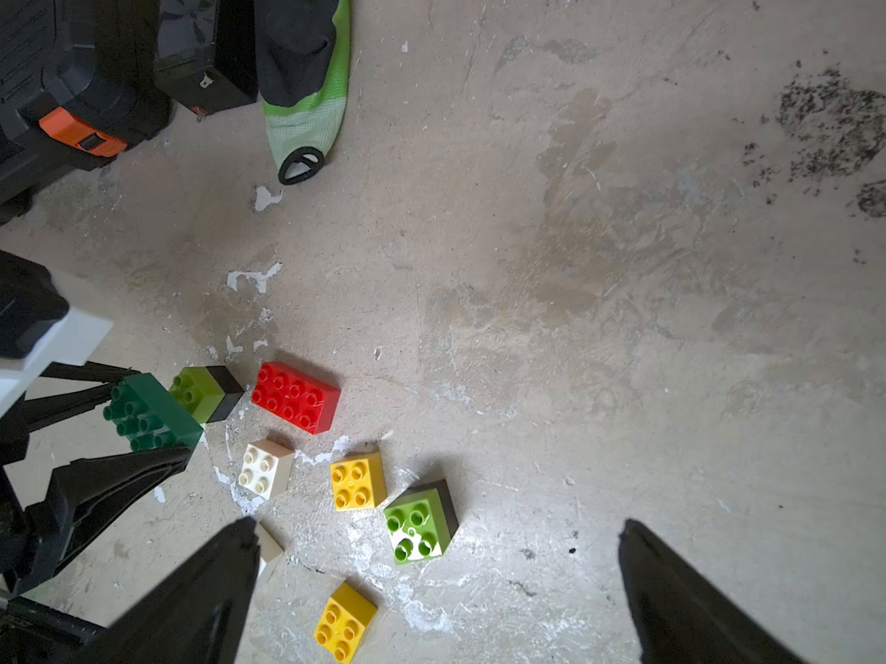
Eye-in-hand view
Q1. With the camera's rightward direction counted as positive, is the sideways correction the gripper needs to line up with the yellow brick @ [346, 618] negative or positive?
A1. negative

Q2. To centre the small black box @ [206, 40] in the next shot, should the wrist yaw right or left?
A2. left

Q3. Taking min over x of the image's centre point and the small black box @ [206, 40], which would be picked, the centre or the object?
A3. the object

